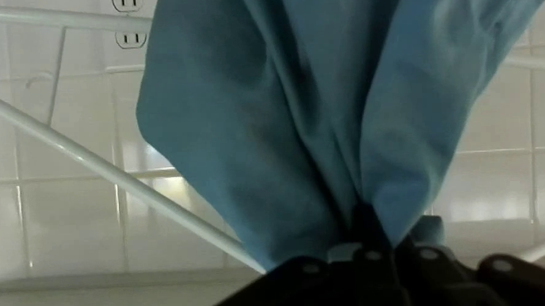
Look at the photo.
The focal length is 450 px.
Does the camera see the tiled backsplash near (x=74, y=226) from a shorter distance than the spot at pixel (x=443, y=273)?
no
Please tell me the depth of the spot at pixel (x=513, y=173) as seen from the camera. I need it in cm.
47 centimetres
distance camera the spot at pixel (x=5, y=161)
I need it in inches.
20 inches
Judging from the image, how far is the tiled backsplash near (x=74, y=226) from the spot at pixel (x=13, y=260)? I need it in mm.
80 millimetres
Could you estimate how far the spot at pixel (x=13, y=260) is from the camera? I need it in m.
0.51 metres
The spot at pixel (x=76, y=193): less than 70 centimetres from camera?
yes
